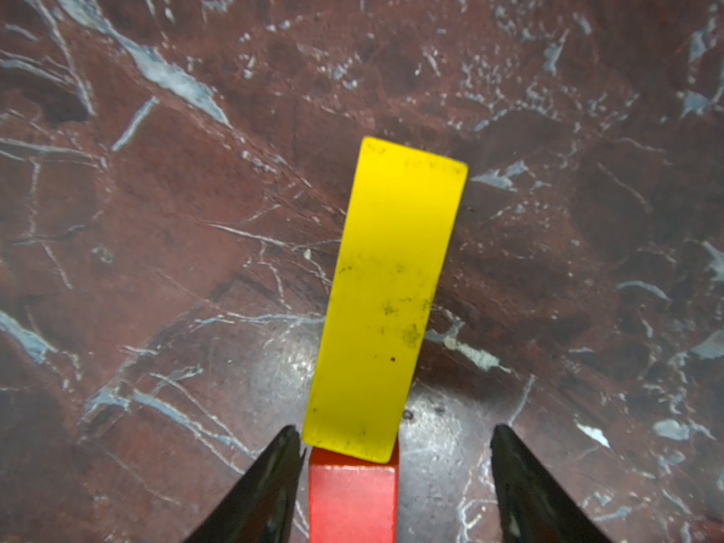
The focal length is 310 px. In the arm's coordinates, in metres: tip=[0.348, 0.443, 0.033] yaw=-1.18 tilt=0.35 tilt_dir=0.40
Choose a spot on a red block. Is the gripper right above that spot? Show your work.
Red block: pixel (354, 487)
Going straight down, the gripper lands at: (396, 438)
Gap right in the picture: about -0.014 m
Gap up in the picture: about -0.017 m
Picture right, in the arm's axes = (cos(yaw), sin(yaw)) = (cos(-1.18), sin(-1.18)) = (0.381, -0.925)
Picture up, in the arm's axes = (-sin(yaw), cos(yaw)) = (0.925, 0.381)
Move = gap right * picture right + gap up * picture up = -0.014 * (0.381, -0.925) + (-0.017) * (0.925, 0.381) = (-0.021, 0.006) m
New position = tip + move = (0.348, 0.443) + (-0.021, 0.006) = (0.327, 0.449) m
Length of the move = sqrt((-0.021)^2 + 0.006^2) = 0.022 m
Lined up (within 0.02 m)? 0.022 >= 0.02, so no
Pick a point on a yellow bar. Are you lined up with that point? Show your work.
Yellow bar: pixel (408, 183)
Going straight down, the gripper lands at: (396, 438)
Gap right in the picture: about 0.003 m
Gap up in the picture: about 0.072 m
Picture right, in the arm's axes = (cos(yaw), sin(yaw)) = (cos(-1.18), sin(-1.18)) = (0.381, -0.925)
Picture up, in the arm's axes = (-sin(yaw), cos(yaw)) = (0.925, 0.381)
Move = gap right * picture right + gap up * picture up = 0.003 * (0.381, -0.925) + 0.072 * (0.925, 0.381) = (0.068, 0.025) m
New position = tip + move = (0.348, 0.443) + (0.068, 0.025) = (0.416, 0.468) m
Length of the move = sqrt(0.068^2 + 0.025^2) = 0.072 m
Lined up (within 0.02 m)? 0.072 >= 0.02, so no
